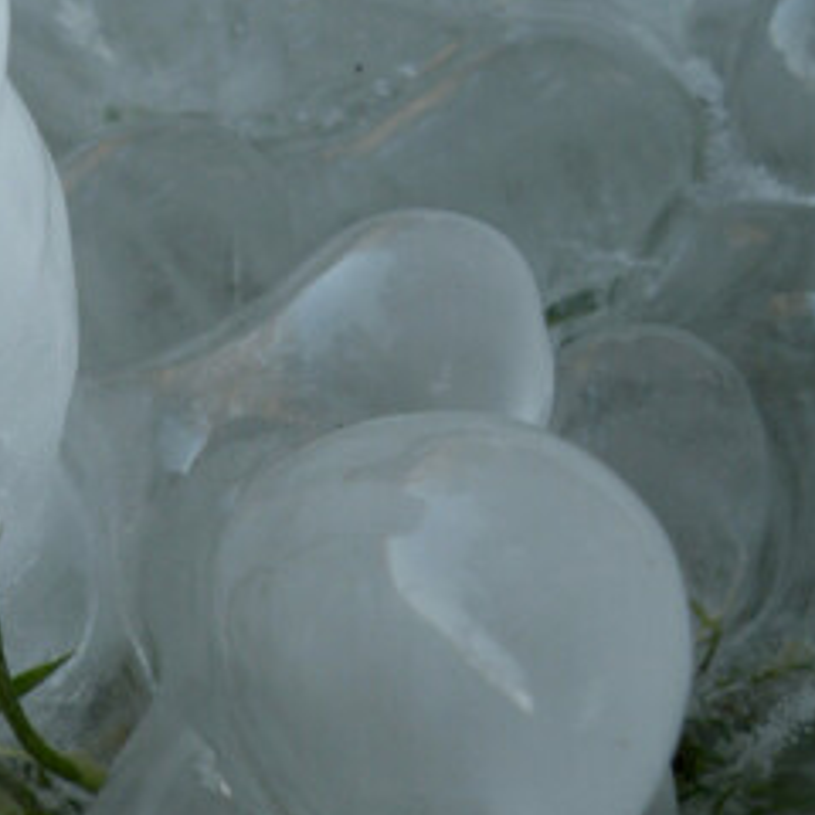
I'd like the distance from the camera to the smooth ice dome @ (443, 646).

Roughly 185 millimeters.

